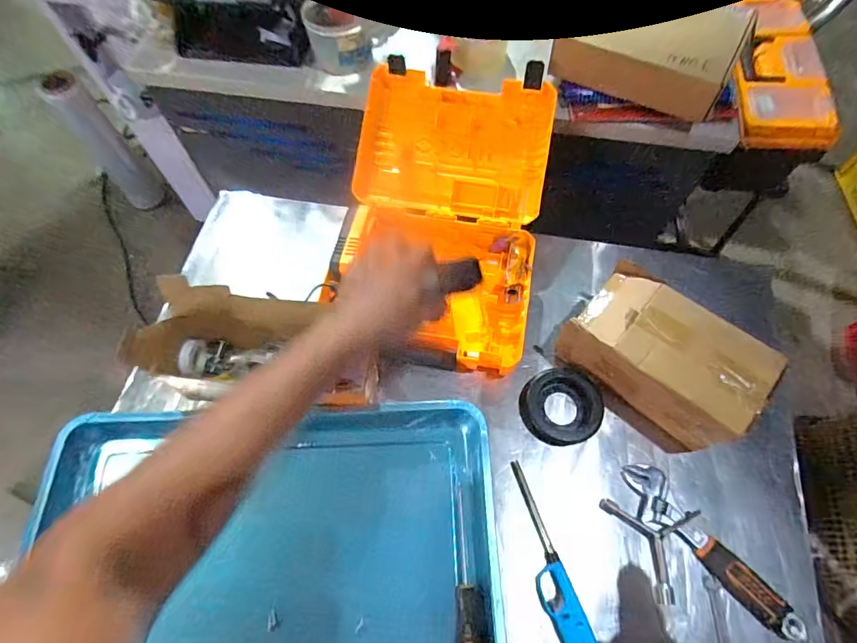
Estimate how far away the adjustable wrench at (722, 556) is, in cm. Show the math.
Edges: (625, 465), (796, 642)
Actual span parallel to the image plane ≈ 31.6 cm
Span in pixels = √((796 - 625)² + (642 - 465)²) = 246 px
Focal length ≈ 460 px
Depth = focal length · actual span / span in pixels = 460 · 31.6 / 246 = 59.1 cm
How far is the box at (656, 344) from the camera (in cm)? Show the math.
Edges: (562, 322), (746, 433)
Actual span parallel to the image plane ≈ 29.6 cm
Span in pixels = √((746 - 562)² + (433 - 322)²) = 215 px
Depth = focal length · actual span / span in pixels = 460 · 29.6 / 215 = 63.3 cm
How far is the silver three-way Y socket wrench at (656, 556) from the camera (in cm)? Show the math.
Edges: (600, 500), (673, 605)
Actual span parallel to the image plane ≈ 16.4 cm
Span in pixels = √((673 - 600)² + (605 - 500)²) = 128 px
Depth = focal length · actual span / span in pixels = 460 · 16.4 / 128 = 58.9 cm
